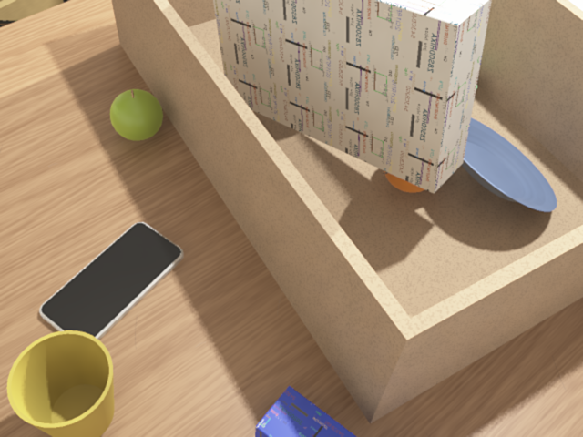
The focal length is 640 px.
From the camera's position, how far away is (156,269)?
2.159ft

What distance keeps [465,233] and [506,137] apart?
0.169 meters

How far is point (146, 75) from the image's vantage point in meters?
0.816

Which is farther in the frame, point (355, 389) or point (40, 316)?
point (40, 316)

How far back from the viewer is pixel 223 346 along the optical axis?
2.036 ft

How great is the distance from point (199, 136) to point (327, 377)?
0.295 m

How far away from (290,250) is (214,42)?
0.415 m

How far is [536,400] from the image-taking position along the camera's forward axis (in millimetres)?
605

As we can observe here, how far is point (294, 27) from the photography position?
2.064 feet

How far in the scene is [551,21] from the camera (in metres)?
0.717

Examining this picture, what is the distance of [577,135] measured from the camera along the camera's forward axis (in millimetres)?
747

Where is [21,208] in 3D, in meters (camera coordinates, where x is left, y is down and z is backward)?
(0.295, -0.010, -0.705)

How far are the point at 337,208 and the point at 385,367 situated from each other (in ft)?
0.854

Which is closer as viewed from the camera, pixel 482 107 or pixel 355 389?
pixel 355 389

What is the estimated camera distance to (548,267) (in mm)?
507

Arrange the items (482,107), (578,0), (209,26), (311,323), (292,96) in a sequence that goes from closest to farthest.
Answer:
(311,323)
(292,96)
(482,107)
(209,26)
(578,0)

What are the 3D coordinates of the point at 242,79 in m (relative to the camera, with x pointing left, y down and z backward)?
(0.055, -0.158, -0.731)
